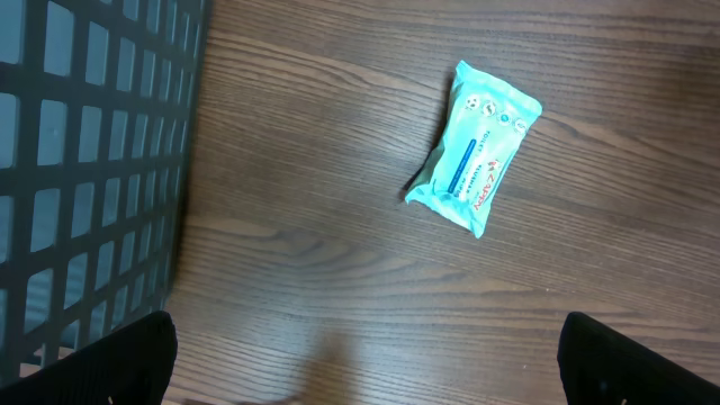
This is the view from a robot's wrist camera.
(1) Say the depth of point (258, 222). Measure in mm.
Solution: 346 millimetres
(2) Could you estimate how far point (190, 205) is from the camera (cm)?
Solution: 34.3 centimetres
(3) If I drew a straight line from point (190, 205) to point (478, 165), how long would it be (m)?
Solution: 0.264 metres
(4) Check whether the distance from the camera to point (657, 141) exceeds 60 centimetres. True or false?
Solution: false
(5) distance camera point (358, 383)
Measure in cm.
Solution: 37.2 centimetres
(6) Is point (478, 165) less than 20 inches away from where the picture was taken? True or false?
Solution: true
